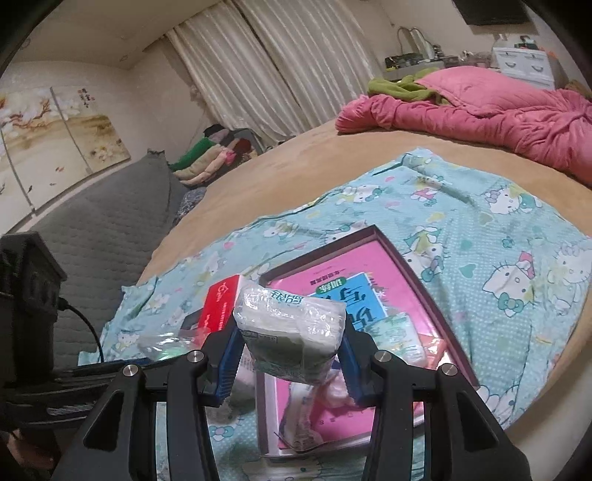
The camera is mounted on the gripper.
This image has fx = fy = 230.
Query: Which is the closer of the two, the point at (293, 302) or the point at (397, 83)? Use a full sentence.
Result: Of the point at (293, 302) and the point at (397, 83), nearest the camera position is the point at (293, 302).
Query: Let me check the distance from the point at (422, 339) to the point at (293, 302). Give it in cm. A rough figure will do. Use a full sentence.
Result: The distance of the point at (422, 339) from the point at (293, 302) is about 19cm.
Query: As seen in the photo, which lies farther from the camera: the point at (258, 183) or the point at (284, 127)? Use a full sentence.
Result: Of the point at (258, 183) and the point at (284, 127), the more distant from the viewpoint is the point at (284, 127).
Query: how far away is the point at (200, 238) from the camera in this shot
Give it in cm. A rough figure will do. Use a full sentence.
Result: In camera coordinates, the point at (200, 238) has a depth of 85cm.
Query: At what distance from the camera does the point at (422, 339) appear? Give it in cm. A rough figure will do. Use a full sentence.
Result: The point at (422, 339) is at a depth of 21cm.
Query: What's the range from the camera to the point at (461, 318)? Give it in cm. A rough figure will do. Use a full sentence.
Result: Measured from the camera, the point at (461, 318) is 21cm away.
